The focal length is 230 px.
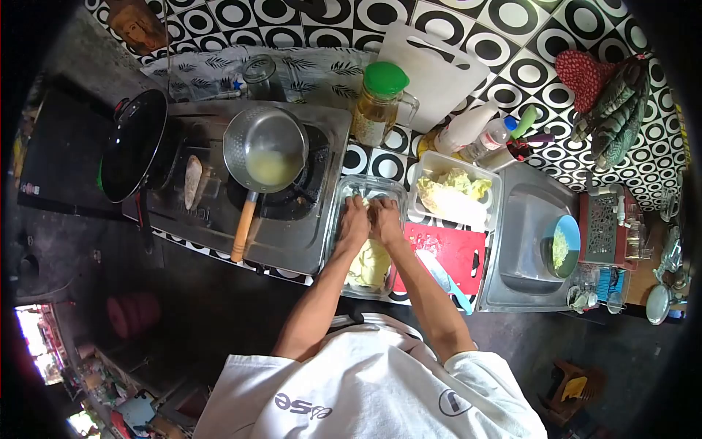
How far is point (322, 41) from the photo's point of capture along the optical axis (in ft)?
1.154

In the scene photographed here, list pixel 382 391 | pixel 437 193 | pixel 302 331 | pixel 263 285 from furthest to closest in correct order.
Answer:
1. pixel 263 285
2. pixel 437 193
3. pixel 302 331
4. pixel 382 391

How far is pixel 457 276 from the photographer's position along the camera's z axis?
0.568 meters

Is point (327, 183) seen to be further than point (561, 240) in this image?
No

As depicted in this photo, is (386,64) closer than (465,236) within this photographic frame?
Yes

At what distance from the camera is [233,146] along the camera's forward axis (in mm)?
396

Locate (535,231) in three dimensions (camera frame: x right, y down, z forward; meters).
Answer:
(0.600, 0.035, 0.556)

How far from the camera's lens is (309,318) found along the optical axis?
1.128ft

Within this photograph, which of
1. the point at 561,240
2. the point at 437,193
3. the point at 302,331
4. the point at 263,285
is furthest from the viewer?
the point at 263,285

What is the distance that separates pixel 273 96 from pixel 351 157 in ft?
0.915

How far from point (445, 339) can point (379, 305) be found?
9.67 inches

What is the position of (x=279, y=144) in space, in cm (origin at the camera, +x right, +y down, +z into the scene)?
(-15.2, -15.9, 43.4)

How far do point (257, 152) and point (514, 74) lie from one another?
1.876ft

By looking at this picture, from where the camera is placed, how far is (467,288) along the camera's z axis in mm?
570

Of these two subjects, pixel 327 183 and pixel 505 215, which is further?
pixel 505 215

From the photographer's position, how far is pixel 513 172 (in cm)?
59.2

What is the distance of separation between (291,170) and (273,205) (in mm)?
84

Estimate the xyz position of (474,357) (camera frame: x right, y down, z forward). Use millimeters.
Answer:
(185, 207, 256)

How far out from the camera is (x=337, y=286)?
0.408 meters

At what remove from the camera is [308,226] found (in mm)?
461

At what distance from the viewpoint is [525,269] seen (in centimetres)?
54.2

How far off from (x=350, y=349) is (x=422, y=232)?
36.0cm

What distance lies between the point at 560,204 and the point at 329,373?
36.09 inches
